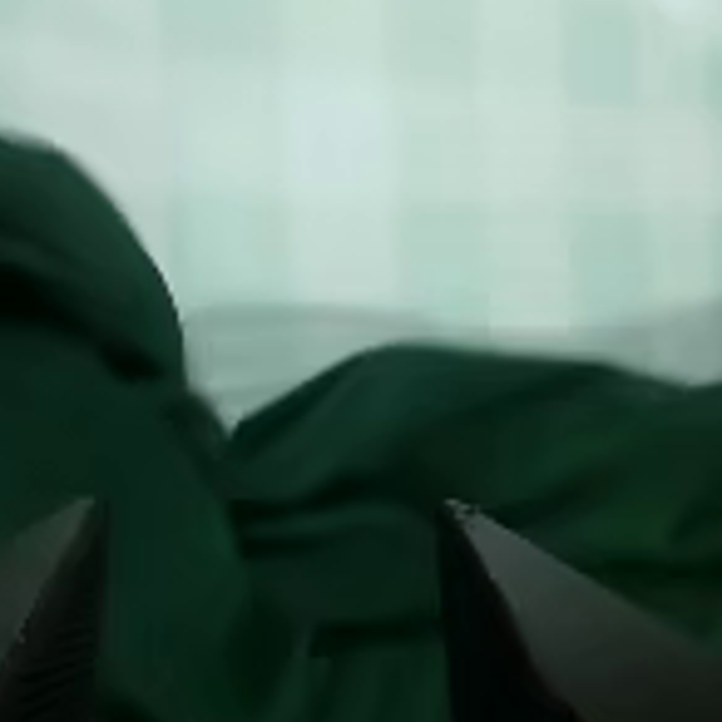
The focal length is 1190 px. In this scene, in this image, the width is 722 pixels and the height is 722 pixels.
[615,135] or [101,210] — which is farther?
[615,135]

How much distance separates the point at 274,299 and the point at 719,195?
20.0cm

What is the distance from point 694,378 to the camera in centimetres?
44.2

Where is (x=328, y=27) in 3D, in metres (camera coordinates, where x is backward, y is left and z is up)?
(-0.347, 0.009, 0.097)

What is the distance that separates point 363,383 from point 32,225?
11.2cm

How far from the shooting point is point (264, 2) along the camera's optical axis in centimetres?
33.4

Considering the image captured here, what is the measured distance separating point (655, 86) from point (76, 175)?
8.96 inches

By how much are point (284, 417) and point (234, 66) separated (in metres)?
0.10

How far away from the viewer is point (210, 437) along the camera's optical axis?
31.6cm

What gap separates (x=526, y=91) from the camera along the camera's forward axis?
393 mm

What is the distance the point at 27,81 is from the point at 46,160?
22mm

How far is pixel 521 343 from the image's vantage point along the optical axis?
0.39 meters

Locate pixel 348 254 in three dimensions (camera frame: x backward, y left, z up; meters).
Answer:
(-0.350, 0.004, 0.031)

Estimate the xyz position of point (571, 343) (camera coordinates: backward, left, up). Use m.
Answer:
(-0.404, -0.070, 0.006)

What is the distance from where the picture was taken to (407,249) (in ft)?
1.19

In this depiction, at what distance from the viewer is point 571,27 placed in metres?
0.40

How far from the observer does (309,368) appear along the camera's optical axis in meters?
0.34

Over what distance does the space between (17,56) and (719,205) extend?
270 mm

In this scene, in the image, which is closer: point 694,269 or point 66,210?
point 66,210

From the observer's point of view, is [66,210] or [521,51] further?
[521,51]

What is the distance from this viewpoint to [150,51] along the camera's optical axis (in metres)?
0.31
